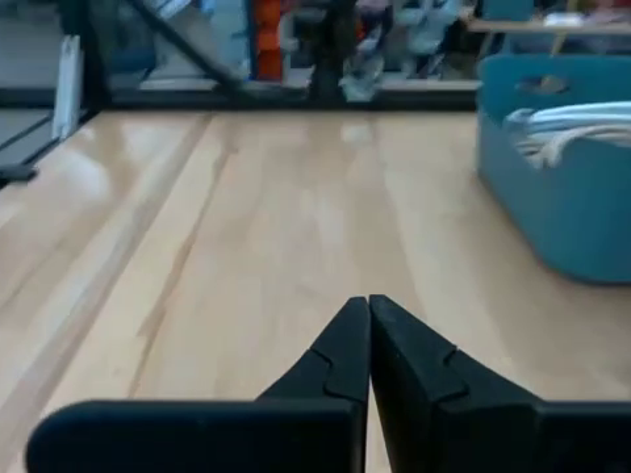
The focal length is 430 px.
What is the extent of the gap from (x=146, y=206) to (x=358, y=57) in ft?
1.36

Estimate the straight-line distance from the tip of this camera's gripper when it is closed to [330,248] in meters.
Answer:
0.27

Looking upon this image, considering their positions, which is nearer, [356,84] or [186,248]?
[186,248]

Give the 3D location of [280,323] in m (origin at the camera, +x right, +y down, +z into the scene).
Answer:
(-0.024, 0.061, 0.296)

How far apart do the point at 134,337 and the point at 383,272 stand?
7.46 inches

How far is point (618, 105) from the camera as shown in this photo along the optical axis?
37.5cm

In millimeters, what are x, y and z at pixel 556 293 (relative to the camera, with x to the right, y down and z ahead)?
(186, 44, 321)

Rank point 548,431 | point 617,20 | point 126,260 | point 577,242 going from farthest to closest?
point 617,20
point 126,260
point 577,242
point 548,431

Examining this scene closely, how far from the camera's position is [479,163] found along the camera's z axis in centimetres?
48.6

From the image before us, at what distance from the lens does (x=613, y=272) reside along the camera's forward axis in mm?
312

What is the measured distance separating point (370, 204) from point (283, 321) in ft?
0.62

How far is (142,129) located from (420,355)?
652 millimetres

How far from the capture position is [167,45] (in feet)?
2.12

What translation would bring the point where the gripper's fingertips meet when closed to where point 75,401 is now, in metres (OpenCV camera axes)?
(-0.152, 0.076, 0.137)

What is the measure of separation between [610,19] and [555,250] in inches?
105.16

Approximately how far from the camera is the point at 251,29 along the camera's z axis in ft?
8.83

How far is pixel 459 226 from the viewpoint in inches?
15.84

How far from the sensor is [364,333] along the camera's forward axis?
3.15 inches

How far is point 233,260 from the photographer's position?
0.36 m

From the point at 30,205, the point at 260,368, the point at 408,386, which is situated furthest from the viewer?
the point at 30,205

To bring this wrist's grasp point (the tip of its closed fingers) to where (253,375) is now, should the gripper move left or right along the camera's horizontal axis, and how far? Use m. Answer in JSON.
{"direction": "left", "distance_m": 0.051}

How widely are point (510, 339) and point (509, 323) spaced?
15 mm

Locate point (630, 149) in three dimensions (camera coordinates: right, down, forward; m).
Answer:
(0.193, -0.054, 0.254)

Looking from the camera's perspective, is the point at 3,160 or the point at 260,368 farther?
the point at 3,160

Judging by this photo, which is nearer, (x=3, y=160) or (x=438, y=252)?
(x=438, y=252)

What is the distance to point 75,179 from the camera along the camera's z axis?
19.68 inches

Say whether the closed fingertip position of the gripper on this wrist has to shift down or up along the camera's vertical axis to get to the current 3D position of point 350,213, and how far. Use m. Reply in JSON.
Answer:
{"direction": "up", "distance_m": 0.043}
